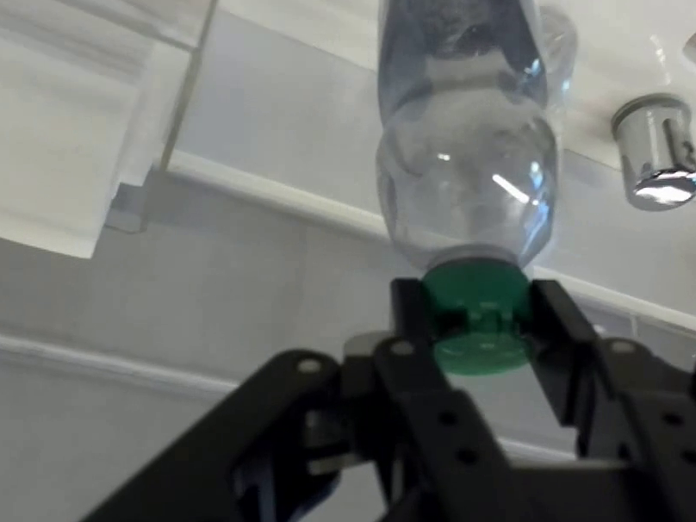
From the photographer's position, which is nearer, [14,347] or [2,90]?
[2,90]

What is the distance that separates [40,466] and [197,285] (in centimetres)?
10.5

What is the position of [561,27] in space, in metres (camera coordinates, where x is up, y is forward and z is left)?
(0.131, 0.352, -0.119)

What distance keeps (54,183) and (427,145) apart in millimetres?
119

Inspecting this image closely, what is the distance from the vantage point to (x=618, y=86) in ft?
1.273

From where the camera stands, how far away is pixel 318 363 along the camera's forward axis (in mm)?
121

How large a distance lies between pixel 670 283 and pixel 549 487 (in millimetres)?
401

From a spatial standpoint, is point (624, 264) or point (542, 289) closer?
point (542, 289)

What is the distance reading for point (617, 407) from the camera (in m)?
0.102

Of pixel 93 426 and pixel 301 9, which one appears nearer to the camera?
pixel 93 426

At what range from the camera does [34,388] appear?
266mm

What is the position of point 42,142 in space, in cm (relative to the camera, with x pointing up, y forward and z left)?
(3.6, 19.6, 9.4)

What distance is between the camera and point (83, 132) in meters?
0.195

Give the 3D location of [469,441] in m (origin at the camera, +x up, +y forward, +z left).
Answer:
(-0.026, 0.091, -0.018)

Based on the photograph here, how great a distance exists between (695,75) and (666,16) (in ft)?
0.177

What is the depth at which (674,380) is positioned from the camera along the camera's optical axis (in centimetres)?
12.1

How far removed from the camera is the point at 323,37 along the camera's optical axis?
0.383 m

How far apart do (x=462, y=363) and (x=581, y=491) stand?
7.2 centimetres

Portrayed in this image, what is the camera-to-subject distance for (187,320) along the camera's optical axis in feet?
1.010

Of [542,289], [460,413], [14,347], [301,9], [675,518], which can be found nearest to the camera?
[675,518]

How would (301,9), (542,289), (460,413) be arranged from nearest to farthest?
1. (460,413)
2. (542,289)
3. (301,9)

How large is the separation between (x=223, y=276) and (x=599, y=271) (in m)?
0.250

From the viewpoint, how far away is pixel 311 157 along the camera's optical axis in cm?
36.7
